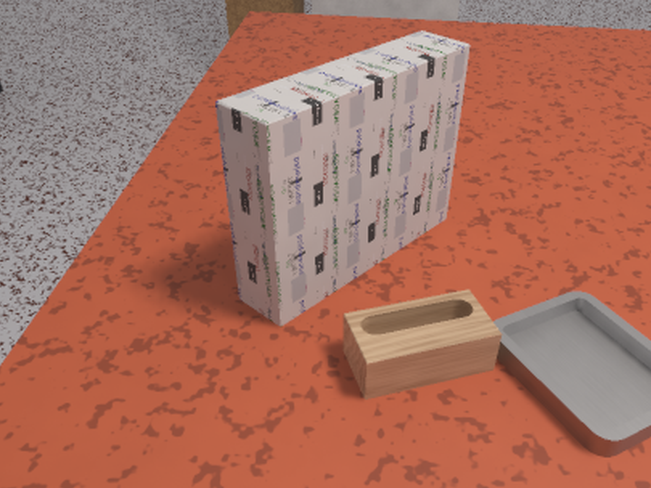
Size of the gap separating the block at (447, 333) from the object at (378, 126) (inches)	1.7 inches
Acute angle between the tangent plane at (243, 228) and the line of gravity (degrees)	0°
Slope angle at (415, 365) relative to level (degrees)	90°
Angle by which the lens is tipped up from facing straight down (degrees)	55°
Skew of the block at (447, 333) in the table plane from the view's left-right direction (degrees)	16°
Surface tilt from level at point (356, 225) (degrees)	90°
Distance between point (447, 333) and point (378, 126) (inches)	5.3 inches
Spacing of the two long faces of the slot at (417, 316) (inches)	0.7 inches
